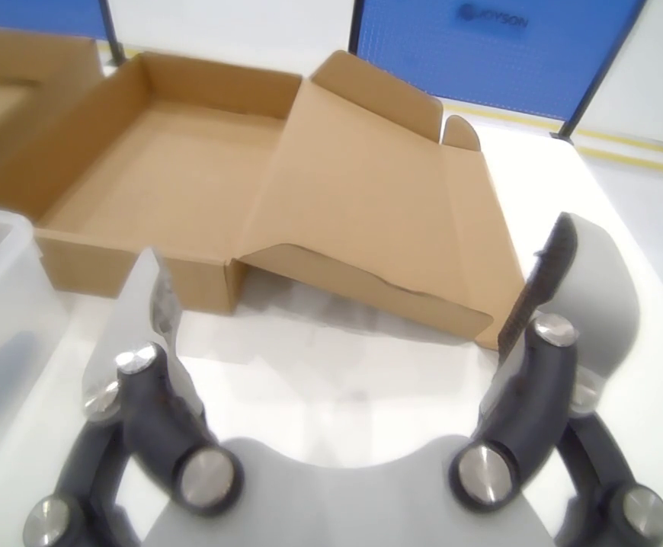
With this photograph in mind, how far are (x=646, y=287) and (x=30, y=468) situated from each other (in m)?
0.553

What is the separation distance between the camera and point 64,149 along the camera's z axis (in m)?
0.360

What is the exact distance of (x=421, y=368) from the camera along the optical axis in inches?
11.61

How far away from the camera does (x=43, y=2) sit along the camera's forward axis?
197.8 cm

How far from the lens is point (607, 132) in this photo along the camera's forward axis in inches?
89.72

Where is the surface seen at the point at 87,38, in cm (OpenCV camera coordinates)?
(-31.9, -30.2, 44.4)

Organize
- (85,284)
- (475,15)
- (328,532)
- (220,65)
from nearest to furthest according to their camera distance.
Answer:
(328,532)
(85,284)
(220,65)
(475,15)

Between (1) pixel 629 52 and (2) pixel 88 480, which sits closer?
(2) pixel 88 480

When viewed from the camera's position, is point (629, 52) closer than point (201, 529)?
No

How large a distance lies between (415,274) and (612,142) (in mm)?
2979

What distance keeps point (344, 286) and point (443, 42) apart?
2.242 meters

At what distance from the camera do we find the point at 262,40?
2048mm

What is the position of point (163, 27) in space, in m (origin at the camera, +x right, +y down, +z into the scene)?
(-1.013, -1.454, 2.033)

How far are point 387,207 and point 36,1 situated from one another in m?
2.883

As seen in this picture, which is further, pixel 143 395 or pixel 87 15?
pixel 87 15

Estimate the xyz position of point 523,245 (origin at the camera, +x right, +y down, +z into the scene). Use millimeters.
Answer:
(213, -30, 395)

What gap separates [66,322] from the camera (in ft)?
0.945

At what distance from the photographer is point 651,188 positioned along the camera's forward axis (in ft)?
6.852

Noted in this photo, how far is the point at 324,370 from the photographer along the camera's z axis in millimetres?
287

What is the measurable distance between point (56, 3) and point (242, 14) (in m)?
1.132

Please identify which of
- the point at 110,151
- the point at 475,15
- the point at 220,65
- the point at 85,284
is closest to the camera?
the point at 85,284

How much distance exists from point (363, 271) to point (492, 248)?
210 mm

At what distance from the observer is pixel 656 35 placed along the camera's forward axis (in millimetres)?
1772
